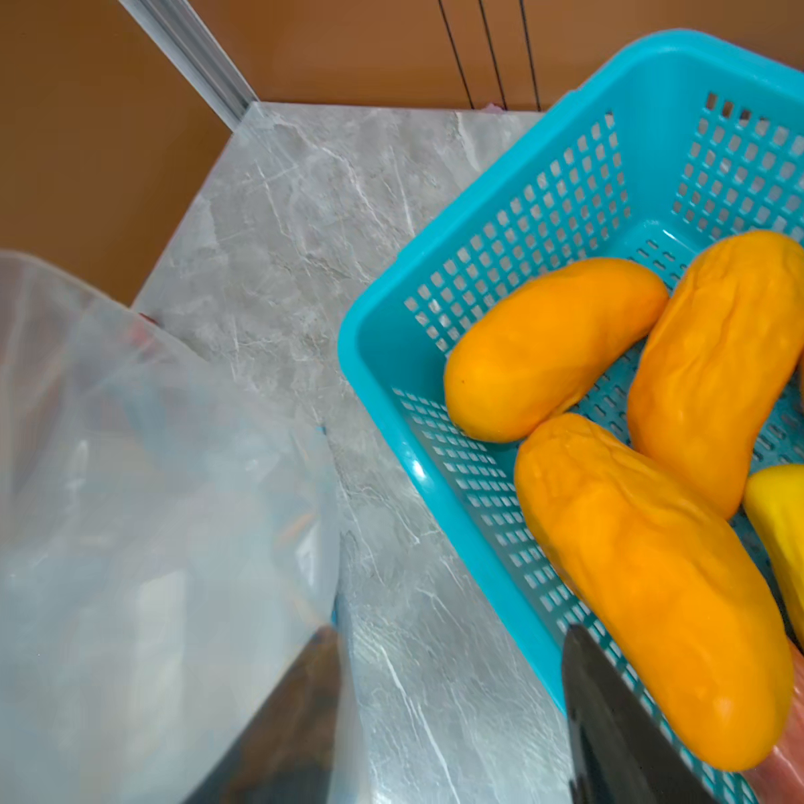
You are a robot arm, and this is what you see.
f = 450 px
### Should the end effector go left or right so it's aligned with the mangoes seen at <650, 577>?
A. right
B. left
A.

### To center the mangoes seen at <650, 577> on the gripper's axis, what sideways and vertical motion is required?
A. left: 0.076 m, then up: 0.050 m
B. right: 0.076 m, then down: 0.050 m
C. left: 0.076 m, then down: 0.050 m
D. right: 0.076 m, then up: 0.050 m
B.

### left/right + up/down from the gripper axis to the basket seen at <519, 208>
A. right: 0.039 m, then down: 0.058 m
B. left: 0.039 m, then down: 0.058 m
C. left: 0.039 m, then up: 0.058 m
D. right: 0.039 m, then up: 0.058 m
D.

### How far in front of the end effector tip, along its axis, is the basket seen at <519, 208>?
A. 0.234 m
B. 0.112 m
A.

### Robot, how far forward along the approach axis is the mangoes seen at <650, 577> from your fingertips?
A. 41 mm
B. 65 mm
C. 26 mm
B.

